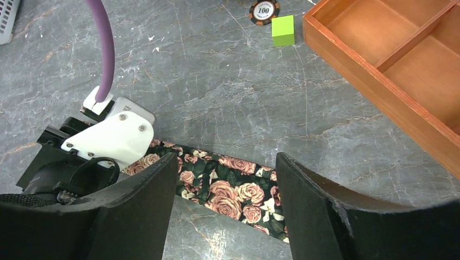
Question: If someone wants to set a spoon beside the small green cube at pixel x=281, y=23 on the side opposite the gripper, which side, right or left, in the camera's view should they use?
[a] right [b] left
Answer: a

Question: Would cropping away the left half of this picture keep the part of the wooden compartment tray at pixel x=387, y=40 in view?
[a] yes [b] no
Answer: a

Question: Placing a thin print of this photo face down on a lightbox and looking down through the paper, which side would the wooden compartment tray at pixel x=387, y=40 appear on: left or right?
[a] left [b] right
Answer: a

